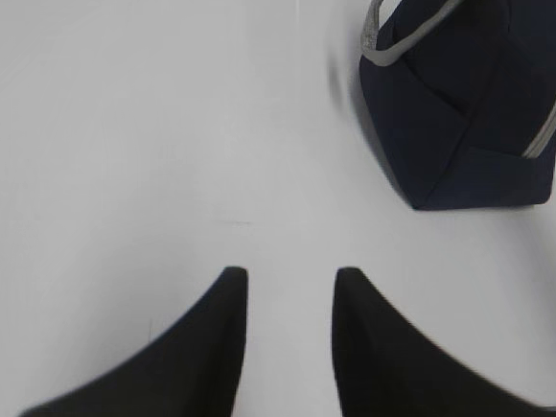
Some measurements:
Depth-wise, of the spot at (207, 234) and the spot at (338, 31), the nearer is the spot at (207, 234).
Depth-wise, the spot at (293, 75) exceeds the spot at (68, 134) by 9.2cm.
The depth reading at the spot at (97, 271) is 37.9cm.
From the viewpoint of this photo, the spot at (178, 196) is 43.1cm away.
